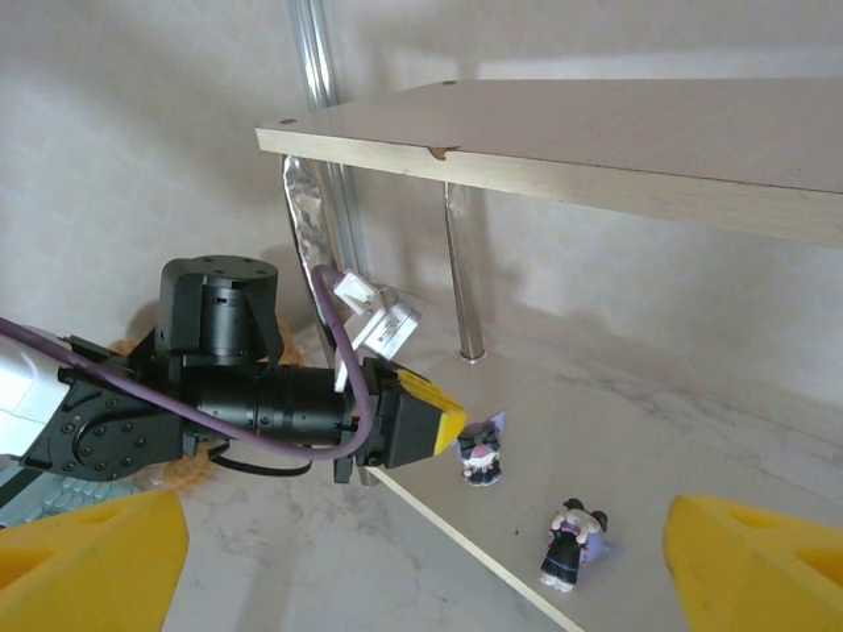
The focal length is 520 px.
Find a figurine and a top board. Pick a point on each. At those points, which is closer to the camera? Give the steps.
Figurine: at (574, 545), depth ≈ 33.5 cm
Top board: at (733, 154), depth ≈ 17.7 cm
Comparison: 17.7 < 33.5
Closer to the camera: top board
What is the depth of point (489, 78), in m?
0.574
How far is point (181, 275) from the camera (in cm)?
30.1
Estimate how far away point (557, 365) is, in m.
0.656
